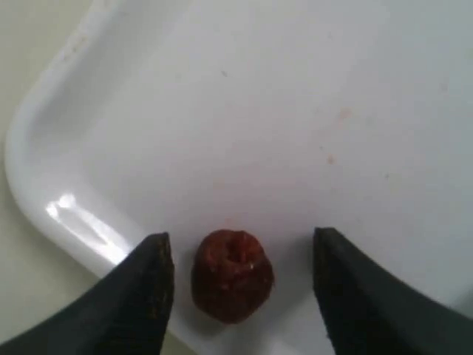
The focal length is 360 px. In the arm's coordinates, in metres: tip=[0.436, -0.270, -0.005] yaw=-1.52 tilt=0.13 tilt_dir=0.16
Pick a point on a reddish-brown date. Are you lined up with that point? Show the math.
Reddish-brown date: pixel (232, 281)
Going straight down, the gripper lands at: (240, 258)
Gap right in the picture ≈ -0.002 m
Gap up in the picture ≈ -0.002 m
Picture right, in the arm's axes = (cos(yaw), sin(yaw)) = (cos(-1.52), sin(-1.52)) = (0.051, -0.999)
Picture up, in the arm's axes = (-sin(yaw), cos(yaw)) = (0.999, 0.051)
Move = gap right × picture right + gap up × picture up = -0.002 × (0.051, -0.999) + (-0.002) × (0.999, 0.051) = (-0.002, 0.002) m
Target = tip + move = (0.436, -0.270) + (-0.002, 0.002) = (0.434, -0.268) m
Distance to move = √((-0.002)² + 0.002²) = 0.003 m
Lined up (within 0.02 m)? 0.003 < 0.02, so yes
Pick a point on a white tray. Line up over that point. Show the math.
White tray: pixel (273, 118)
Going straight down, the gripper lands at: (240, 258)
Gap right in the picture ≈ 0.011 m
Gap up in the picture ≈ 0.044 m
Picture right, in the arm's axes = (cos(yaw), sin(yaw)) = (cos(-1.52), sin(-1.52)) = (0.051, -0.999)
Picture up, in the arm's axes = (-sin(yaw), cos(yaw)) = (0.999, 0.051)
Move = gap right × picture right + gap up × picture up = 0.011 × (0.051, -0.999) + 0.044 × (0.999, 0.051) = (0.045, -0.009) m
Target = tip + move = (0.436, -0.270) + (0.045, -0.009) = (0.481, -0.279) m
Distance to move = √(0.045² + (-0.009)²) = 0.046 m
Lined up before moving (within 0.02 m)? 0.046 ≥ 0.02, so no
